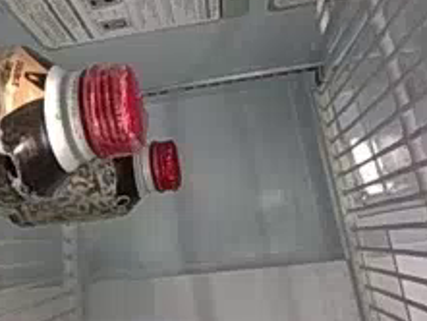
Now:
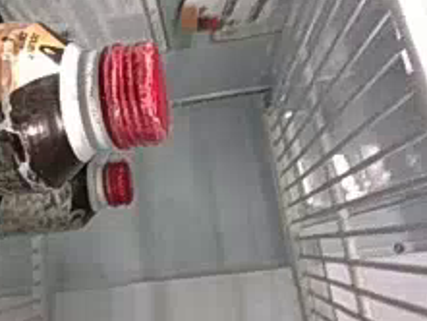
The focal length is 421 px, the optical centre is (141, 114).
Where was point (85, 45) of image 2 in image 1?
[130, 14]
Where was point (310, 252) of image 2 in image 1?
[371, 243]
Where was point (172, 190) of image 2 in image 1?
[213, 176]
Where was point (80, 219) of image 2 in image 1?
[124, 205]
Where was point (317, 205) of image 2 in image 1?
[384, 194]
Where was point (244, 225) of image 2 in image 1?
[292, 214]
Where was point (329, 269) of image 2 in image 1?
[402, 263]
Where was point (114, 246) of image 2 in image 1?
[151, 235]
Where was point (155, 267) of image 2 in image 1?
[197, 258]
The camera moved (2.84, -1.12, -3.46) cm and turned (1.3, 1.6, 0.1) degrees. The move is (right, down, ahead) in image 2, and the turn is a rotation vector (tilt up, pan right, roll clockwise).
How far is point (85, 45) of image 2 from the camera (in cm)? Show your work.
Match in image 1: (130, 14)
Lens distortion: small
Without the rotation = (130, 14) rotated by (-1.3, -1.6, -0.1) degrees = (118, 24)
Disparity in x = 118 - 85 = 33 px
Pixels from centre = 118 - 141 = -23 px
Depth = (focal length * move right - pixels from centre * move ahead) / disparity = (421 * 2.84 - (-23) * (-3.46)) / 33 = (1195.64 - 79.58) / 33 = 1116.06 / 33 = 33.8 cm
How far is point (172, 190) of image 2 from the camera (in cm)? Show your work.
Match in image 1: (213, 176)
Lens distortion: small
Without the rotation = (213, 176) rotated by (-1.3, -1.6, -0.1) degrees = (201, 185)
Disparity in x = 201 - 172 = 29 px
Pixels from centre = 201 - 141 = 60 px
Depth = (focal length * move right - pixels from centre * move ahead) / disparity = (421 * 2.84 - 60 * (-3.46)) / 29 = (1195.64 - (-207.6)) / 29 = 1403.24 / 29 = 48.4 cm
